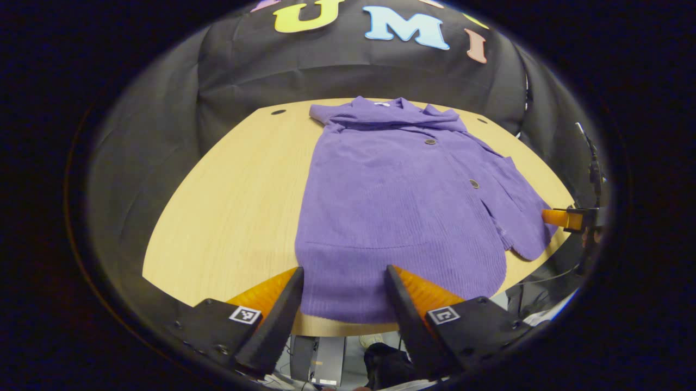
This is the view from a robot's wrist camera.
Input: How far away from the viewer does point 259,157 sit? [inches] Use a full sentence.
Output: Point 259,157 lies at roughly 12.3in from the camera.
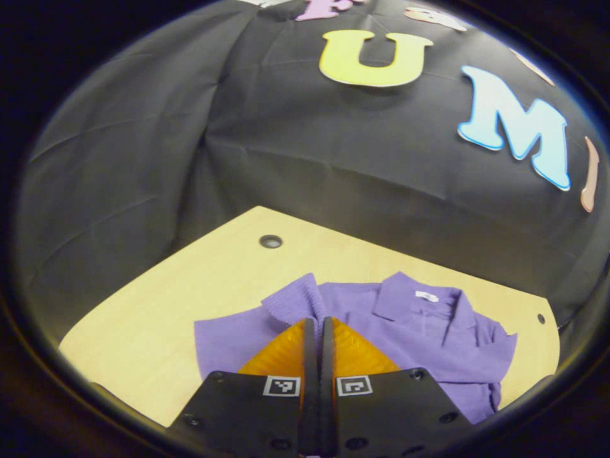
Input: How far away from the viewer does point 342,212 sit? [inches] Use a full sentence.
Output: Point 342,212 lies at roughly 21.8in from the camera.
